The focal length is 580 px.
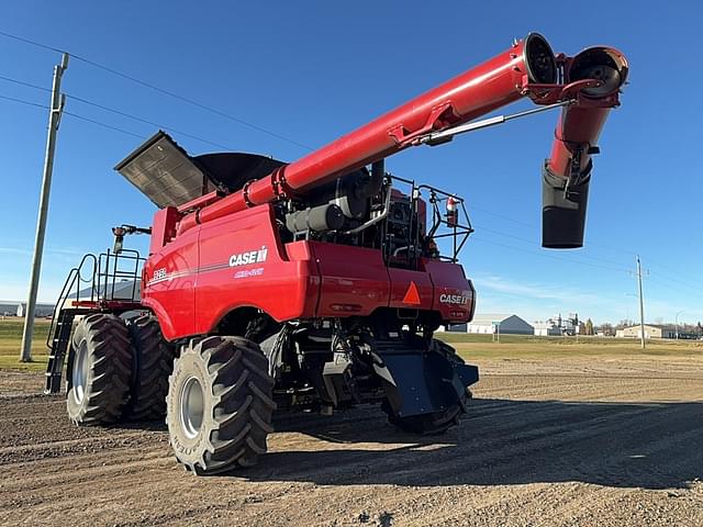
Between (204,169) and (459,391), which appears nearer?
(459,391)

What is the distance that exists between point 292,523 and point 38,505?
79.6 inches

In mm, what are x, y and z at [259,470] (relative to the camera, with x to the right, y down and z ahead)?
(-888, 2004, 5629)

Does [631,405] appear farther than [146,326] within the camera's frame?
Yes

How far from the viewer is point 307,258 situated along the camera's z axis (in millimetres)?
5582

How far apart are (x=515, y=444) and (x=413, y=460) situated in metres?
1.69

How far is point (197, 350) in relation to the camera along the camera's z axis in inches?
229

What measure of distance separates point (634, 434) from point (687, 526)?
13.0ft

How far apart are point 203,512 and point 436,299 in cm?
357

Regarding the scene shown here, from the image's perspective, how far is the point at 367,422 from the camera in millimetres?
8336

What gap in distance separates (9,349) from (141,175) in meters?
19.5

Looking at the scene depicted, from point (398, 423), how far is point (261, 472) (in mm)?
2564

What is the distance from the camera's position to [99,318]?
8.23 m

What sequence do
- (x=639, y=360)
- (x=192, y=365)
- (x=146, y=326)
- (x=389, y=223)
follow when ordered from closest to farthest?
(x=192, y=365)
(x=389, y=223)
(x=146, y=326)
(x=639, y=360)

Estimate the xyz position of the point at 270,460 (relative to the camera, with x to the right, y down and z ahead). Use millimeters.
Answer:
(-839, 2050, 6047)

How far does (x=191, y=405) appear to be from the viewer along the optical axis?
6039mm

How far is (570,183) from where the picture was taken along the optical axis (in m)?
5.26

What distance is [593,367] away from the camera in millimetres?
23953

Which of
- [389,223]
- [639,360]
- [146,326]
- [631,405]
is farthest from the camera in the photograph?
[639,360]

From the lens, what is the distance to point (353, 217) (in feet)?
20.2

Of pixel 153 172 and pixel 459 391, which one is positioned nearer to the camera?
pixel 459 391

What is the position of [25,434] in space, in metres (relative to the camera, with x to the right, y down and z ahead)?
(-4.01, 2.10, 7.16)

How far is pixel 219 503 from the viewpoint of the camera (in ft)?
15.0
